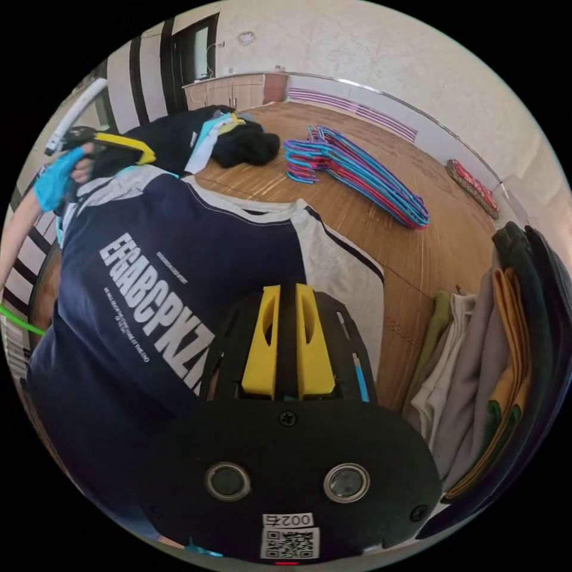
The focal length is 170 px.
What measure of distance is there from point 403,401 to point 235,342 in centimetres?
26.1

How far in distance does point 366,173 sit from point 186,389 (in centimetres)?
46.2

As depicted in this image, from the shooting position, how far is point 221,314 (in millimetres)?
183

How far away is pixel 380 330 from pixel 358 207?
10.68 inches

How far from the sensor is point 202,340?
167 mm

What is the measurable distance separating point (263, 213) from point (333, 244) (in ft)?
0.422

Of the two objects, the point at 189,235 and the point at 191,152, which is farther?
the point at 191,152

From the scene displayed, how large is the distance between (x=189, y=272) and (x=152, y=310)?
7.3 cm

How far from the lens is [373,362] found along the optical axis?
0.165 m

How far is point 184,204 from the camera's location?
230mm

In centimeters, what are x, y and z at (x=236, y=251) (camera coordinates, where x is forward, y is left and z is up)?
(22.1, 7.2, 5.0)

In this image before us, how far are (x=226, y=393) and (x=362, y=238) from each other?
30.9 centimetres

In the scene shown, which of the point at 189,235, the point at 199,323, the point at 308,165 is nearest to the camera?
the point at 199,323

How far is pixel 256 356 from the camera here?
0.228ft

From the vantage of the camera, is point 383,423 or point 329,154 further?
point 329,154

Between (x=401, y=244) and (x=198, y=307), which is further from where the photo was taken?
(x=401, y=244)

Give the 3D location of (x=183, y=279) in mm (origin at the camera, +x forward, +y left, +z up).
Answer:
(194, 139, 12)

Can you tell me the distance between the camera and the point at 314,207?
11.74 inches

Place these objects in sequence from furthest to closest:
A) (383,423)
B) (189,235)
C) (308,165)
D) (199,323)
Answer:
(308,165)
(189,235)
(199,323)
(383,423)

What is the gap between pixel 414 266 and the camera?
0.275 meters

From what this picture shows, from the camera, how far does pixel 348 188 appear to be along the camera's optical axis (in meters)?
0.346

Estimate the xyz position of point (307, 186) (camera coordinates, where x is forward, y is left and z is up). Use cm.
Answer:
(32.4, -4.2, 22.2)

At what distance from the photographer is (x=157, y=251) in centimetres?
20.2
